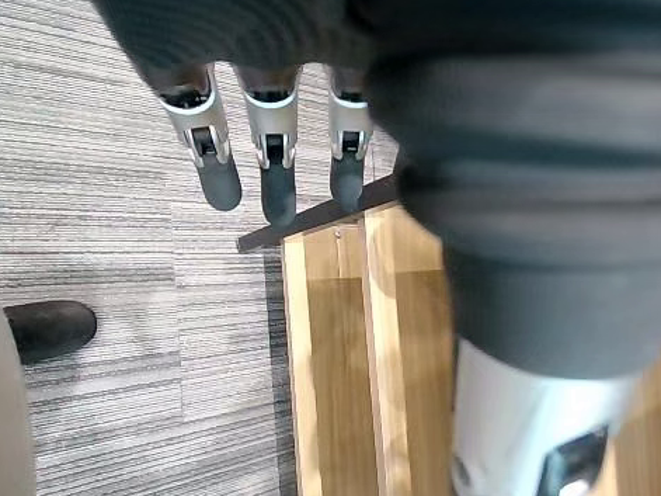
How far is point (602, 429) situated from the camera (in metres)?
0.065

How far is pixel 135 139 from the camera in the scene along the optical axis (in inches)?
22.45

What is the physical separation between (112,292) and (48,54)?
0.306 meters

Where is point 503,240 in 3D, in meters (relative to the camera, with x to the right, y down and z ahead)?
(0.022, -0.001, 0.057)

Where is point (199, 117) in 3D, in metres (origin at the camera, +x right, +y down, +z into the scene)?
(-0.039, -0.039, 0.127)

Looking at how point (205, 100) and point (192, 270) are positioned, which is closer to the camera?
point (205, 100)

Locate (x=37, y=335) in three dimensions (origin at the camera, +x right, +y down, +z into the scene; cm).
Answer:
(-31.9, 9.4, 43.3)

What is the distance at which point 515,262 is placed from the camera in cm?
5.7

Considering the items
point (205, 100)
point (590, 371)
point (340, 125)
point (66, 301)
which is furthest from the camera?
point (66, 301)

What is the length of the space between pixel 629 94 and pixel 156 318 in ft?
1.925

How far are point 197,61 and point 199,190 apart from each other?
0.564 metres

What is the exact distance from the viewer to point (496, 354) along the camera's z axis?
0.210 feet

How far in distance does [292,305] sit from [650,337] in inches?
20.70

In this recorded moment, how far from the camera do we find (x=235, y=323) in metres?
0.625

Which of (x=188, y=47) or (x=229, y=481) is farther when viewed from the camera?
(x=229, y=481)

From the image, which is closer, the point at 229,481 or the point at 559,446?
the point at 559,446

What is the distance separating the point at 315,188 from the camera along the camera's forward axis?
2.441 feet

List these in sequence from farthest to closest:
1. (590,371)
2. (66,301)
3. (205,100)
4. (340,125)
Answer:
1. (66,301)
2. (340,125)
3. (205,100)
4. (590,371)

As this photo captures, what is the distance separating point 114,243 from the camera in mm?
537

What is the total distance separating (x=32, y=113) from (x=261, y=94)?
52.5 centimetres

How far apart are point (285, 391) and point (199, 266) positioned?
0.242m

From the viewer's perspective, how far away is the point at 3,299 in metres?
0.459

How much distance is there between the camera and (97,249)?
1.719ft
